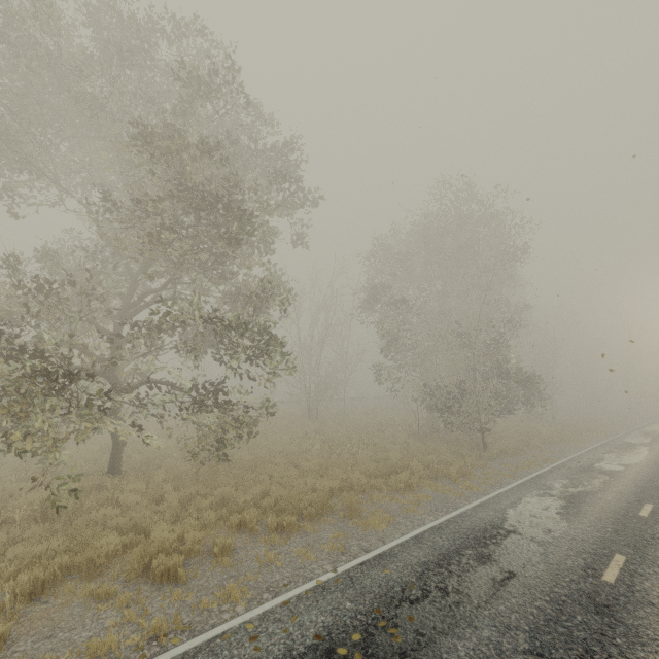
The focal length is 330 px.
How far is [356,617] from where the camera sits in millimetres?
5289

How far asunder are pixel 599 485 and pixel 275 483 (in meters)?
12.1

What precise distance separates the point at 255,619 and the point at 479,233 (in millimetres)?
22626

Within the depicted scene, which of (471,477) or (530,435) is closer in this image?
(471,477)

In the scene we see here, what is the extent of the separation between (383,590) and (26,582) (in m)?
6.33

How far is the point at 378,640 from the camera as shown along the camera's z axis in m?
4.80

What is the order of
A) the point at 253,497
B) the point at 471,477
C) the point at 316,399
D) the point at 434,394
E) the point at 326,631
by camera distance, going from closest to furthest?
the point at 326,631, the point at 253,497, the point at 471,477, the point at 434,394, the point at 316,399

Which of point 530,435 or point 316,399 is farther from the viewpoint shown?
point 316,399

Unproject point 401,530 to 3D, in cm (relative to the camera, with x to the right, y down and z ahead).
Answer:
(189, 533, 872)

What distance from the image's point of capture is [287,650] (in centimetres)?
462

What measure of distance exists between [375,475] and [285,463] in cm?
379

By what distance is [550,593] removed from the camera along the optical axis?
5.95 metres

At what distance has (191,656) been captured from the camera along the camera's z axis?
178 inches

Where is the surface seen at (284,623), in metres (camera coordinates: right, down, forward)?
(-0.70, 4.60, 5.15)

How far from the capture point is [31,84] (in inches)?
414

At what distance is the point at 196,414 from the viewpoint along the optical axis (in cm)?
1065

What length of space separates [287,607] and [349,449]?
40.7 feet

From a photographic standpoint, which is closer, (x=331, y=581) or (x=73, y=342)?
(x=331, y=581)

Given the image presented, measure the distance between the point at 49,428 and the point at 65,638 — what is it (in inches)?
146

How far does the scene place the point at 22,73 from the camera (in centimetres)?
905

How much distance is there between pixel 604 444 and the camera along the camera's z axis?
21.3m

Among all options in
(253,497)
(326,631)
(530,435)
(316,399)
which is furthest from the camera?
(316,399)

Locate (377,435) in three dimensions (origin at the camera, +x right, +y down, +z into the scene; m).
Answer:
(2.96, 6.52, 20.34)
